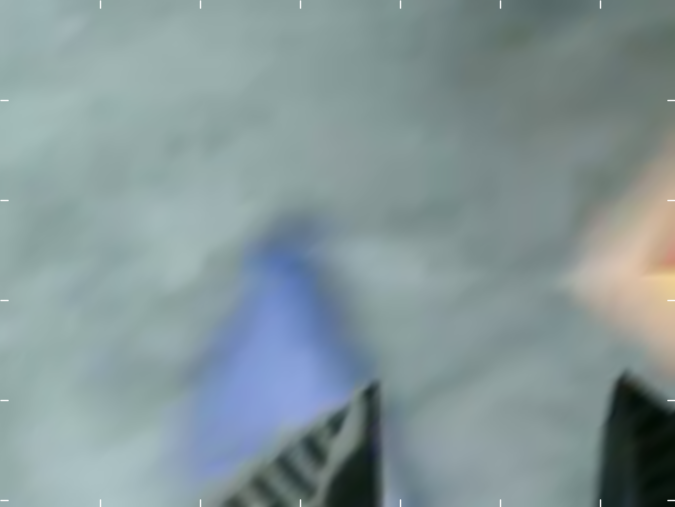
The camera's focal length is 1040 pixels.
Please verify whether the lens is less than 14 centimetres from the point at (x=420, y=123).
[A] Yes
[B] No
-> B
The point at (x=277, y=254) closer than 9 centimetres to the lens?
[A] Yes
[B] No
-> B
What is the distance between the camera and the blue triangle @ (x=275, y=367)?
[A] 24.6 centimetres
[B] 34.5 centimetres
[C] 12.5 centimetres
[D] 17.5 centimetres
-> D
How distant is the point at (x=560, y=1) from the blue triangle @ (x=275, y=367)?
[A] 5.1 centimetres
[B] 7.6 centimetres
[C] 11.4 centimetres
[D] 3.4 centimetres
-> B
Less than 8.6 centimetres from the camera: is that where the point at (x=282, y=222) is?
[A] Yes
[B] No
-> B
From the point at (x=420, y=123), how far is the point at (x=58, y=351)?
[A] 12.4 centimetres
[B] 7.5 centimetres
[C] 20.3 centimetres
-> B
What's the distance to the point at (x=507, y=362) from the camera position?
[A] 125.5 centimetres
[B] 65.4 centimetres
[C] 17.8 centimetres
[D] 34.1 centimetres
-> C
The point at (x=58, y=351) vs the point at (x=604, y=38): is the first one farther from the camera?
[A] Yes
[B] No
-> A
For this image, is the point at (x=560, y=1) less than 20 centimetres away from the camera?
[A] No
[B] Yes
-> B
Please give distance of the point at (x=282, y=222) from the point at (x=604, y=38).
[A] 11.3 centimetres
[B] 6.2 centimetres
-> B
